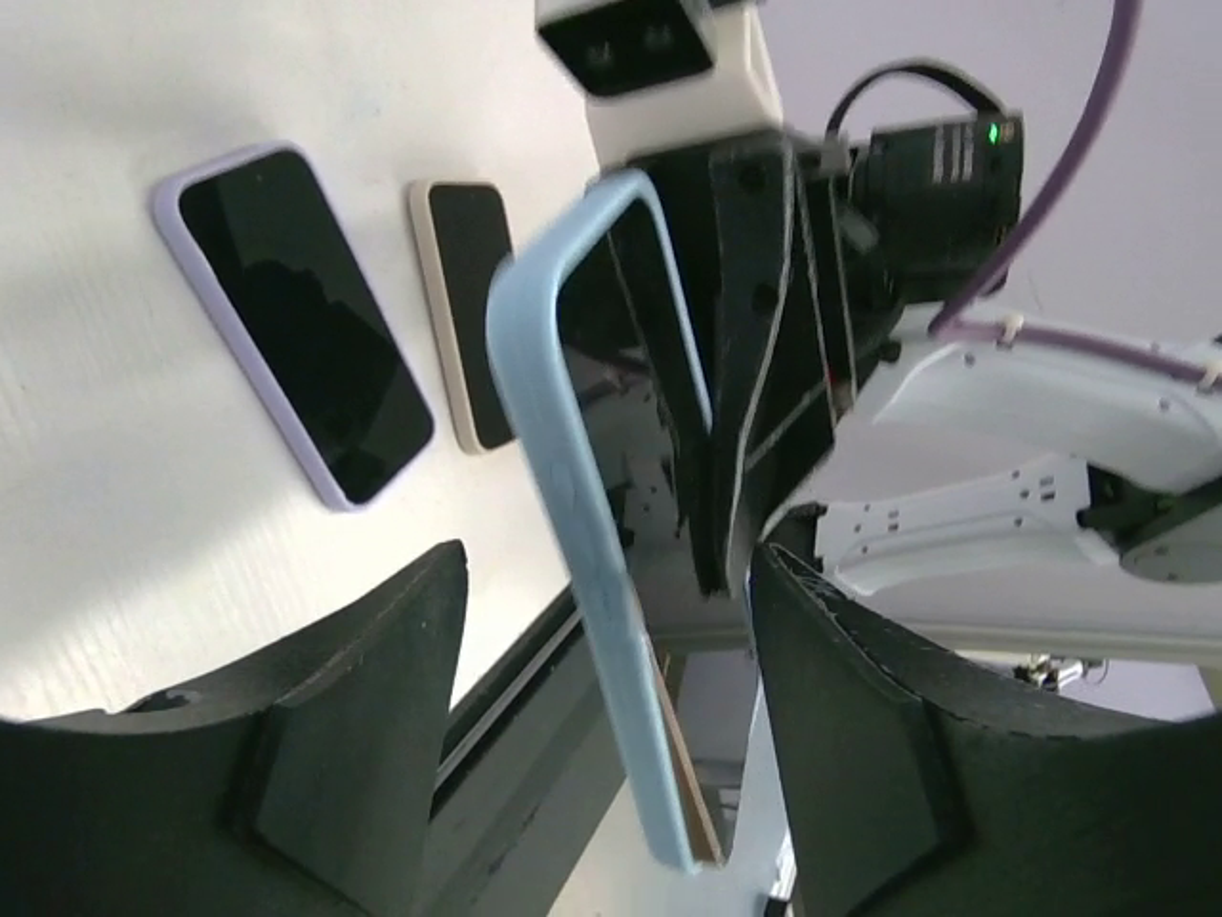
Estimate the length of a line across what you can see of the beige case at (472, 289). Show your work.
Physical size ≈ 14.5 cm
Opposite edges: (450, 182), (504, 444)
Apparent size = √((504 − 450)² + (444 − 182)²) = 268 px
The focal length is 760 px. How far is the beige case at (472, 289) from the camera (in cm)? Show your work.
Distance from the camera = focal length × physical size ÷ apparent size = 760 × 14.5 ÷ 268 = 41.1 cm
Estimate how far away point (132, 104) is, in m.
0.265
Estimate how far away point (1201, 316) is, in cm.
67.3
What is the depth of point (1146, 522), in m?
0.396
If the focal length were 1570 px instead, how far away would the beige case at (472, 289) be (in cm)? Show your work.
Distance from the camera = focal length × physical size ÷ apparent size = 1570 × 14.5 ÷ 268 = 84.9 cm
